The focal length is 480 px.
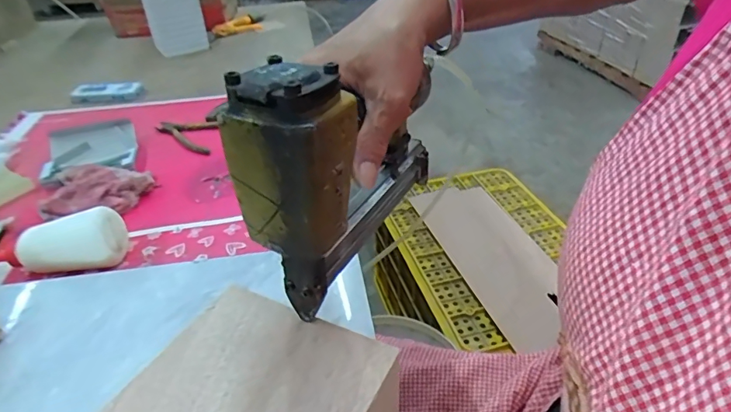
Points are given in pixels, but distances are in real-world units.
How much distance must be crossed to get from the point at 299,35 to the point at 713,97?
133.4cm

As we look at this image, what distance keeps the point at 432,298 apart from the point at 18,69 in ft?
3.704

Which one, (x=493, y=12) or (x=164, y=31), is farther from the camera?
(x=164, y=31)

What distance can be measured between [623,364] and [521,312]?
80.8 cm

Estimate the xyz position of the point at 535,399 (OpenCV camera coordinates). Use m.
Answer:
(0.142, 0.161, 0.400)

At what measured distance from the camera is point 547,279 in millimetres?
996

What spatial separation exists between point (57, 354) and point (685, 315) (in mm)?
469

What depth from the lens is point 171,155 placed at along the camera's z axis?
722 millimetres

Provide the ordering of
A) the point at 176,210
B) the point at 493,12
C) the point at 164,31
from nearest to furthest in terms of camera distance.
the point at 493,12
the point at 176,210
the point at 164,31

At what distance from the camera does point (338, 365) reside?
0.305 m

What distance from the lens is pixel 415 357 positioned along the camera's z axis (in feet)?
1.666

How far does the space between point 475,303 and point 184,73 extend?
806 millimetres

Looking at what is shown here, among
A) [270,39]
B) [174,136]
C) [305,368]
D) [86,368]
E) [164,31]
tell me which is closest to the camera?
[305,368]

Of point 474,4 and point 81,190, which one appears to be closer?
point 474,4

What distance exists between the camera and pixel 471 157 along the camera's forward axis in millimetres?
2395

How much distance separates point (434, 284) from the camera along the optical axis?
1022 mm

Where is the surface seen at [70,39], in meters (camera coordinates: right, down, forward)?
(-0.808, -0.456, 1.309)

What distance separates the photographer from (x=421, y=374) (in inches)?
18.86

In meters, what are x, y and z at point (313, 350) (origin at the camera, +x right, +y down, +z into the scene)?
(-0.034, 0.095, 0.314)

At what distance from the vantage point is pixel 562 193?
75.11 inches

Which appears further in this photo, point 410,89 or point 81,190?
point 81,190

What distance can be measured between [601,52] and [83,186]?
2669mm

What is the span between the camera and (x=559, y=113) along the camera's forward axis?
8.077 feet
